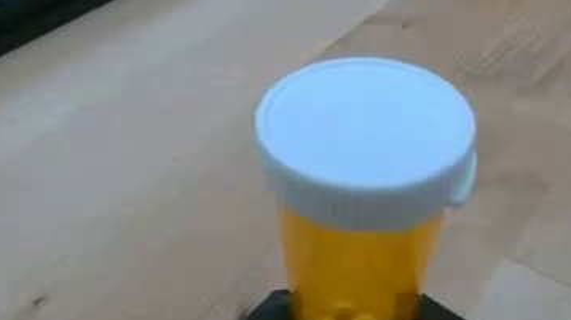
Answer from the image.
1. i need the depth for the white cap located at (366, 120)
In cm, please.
Approximately 5.7 cm.
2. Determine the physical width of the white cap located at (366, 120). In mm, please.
Approximately 23 mm.
